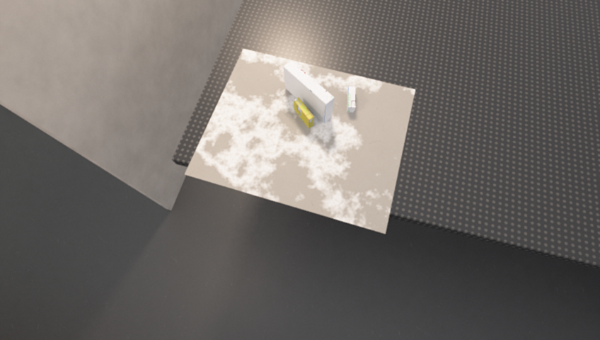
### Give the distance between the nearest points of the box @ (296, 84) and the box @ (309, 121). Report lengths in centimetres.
1.1

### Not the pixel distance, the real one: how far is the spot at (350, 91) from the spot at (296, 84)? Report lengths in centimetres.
12.0

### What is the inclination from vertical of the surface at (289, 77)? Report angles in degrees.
0

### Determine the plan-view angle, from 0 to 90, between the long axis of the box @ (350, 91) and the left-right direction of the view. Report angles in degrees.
86

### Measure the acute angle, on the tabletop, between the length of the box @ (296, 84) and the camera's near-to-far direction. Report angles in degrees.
41

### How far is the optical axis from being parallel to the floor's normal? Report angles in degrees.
22

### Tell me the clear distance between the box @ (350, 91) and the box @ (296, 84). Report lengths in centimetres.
3.6

